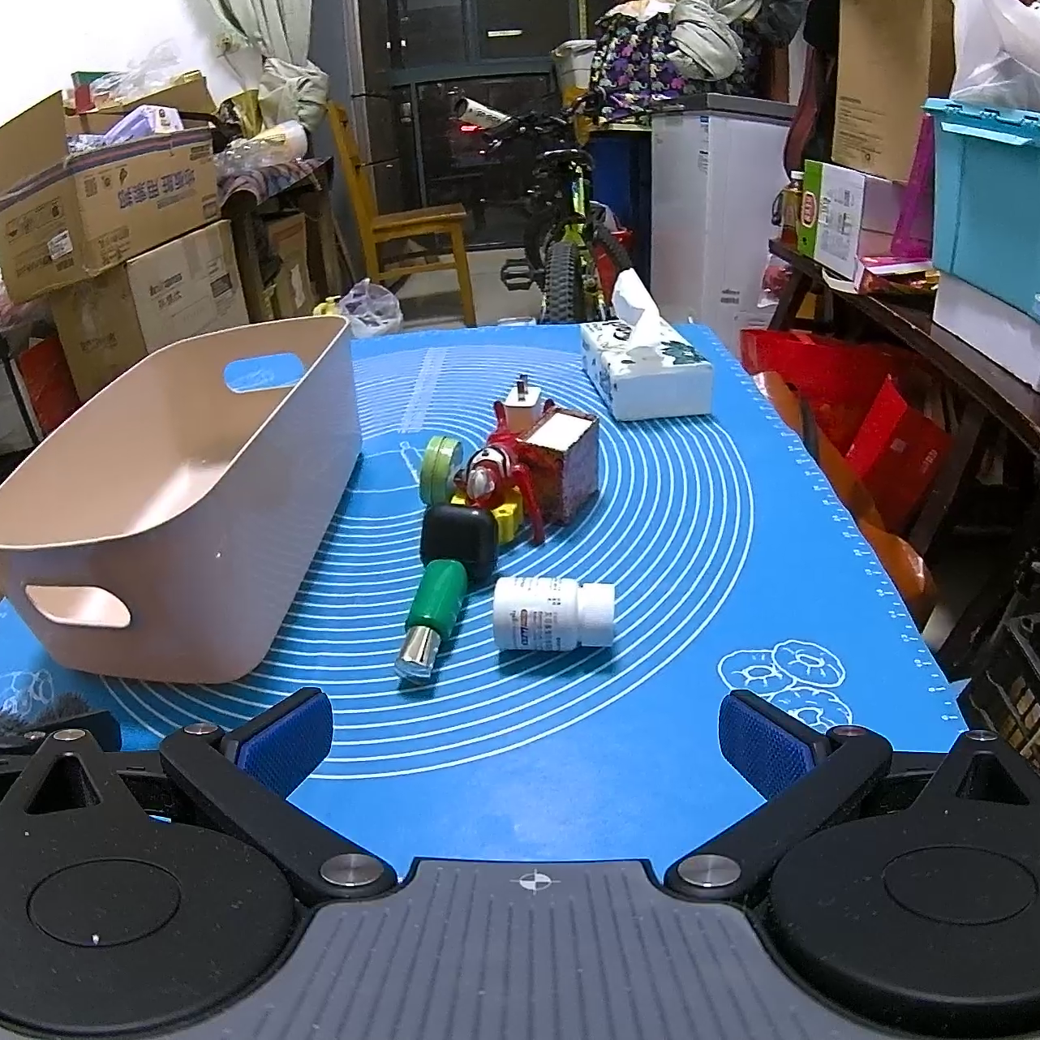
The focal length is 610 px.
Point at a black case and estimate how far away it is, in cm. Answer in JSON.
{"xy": [460, 539], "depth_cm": 35.6}
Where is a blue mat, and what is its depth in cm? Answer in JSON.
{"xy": [669, 570], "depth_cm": 37.0}
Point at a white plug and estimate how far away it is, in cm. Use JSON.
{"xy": [519, 408], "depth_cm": 45.5}
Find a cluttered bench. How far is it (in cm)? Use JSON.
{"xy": [945, 327], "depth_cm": 73.0}
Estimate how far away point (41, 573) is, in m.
0.234
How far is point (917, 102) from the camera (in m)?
0.637
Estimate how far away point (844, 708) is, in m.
0.280
